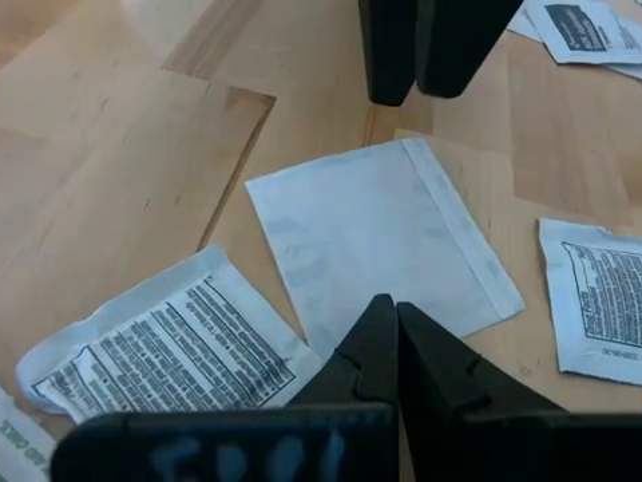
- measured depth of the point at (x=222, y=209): 12 cm
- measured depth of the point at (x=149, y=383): 10 cm
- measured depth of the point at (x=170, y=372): 10 cm
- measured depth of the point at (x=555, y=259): 12 cm
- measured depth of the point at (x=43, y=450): 9 cm
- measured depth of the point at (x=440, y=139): 14 cm
